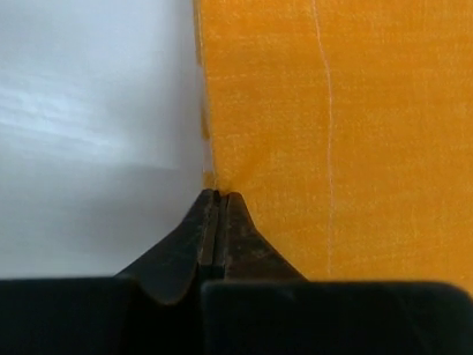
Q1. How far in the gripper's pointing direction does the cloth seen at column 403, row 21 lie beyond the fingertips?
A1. 62 millimetres

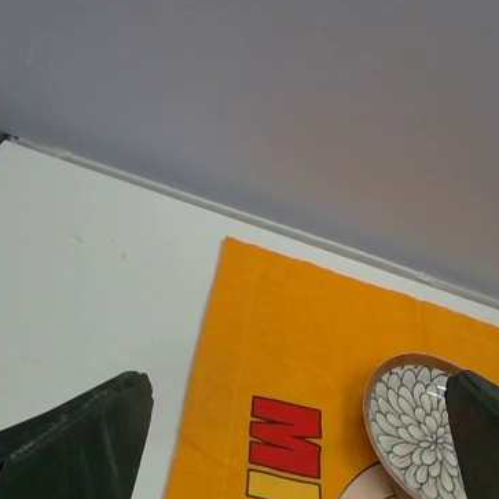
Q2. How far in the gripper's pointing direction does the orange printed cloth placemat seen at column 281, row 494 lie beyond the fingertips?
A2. 102 millimetres

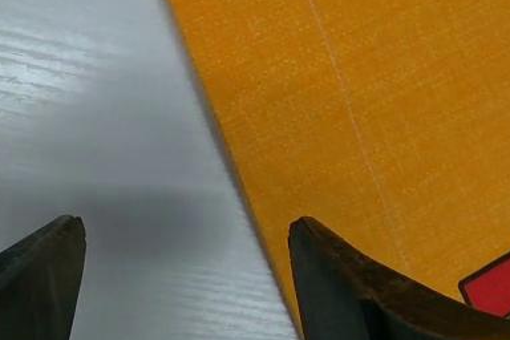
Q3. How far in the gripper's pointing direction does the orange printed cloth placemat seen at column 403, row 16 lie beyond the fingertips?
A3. 78 millimetres

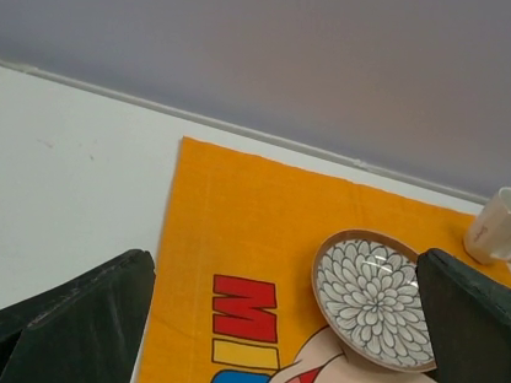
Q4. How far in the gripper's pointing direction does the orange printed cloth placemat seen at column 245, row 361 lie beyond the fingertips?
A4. 102 millimetres

